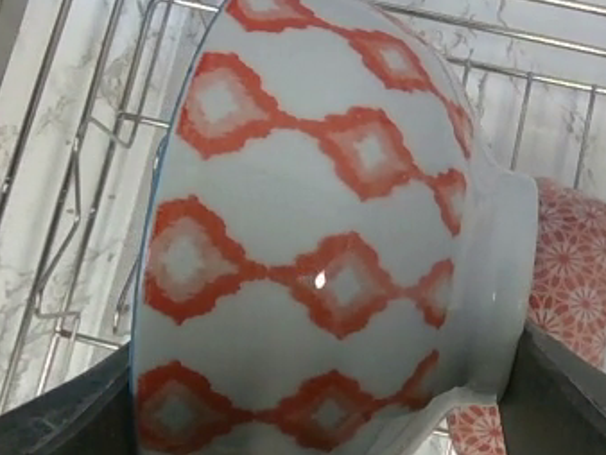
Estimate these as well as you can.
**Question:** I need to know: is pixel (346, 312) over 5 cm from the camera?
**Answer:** yes

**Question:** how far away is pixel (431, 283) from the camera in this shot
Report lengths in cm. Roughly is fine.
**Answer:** The camera is separated from pixel (431, 283) by 11 cm.

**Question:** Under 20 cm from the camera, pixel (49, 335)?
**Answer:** no

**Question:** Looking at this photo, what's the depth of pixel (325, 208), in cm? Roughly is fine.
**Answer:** The camera sees pixel (325, 208) at a depth of 10 cm.

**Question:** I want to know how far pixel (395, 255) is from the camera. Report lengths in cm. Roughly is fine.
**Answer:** Pixel (395, 255) appears at a camera distance of 10 cm.

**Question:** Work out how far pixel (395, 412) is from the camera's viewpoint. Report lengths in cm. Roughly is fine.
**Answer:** Pixel (395, 412) has a depth from the camera of 11 cm.

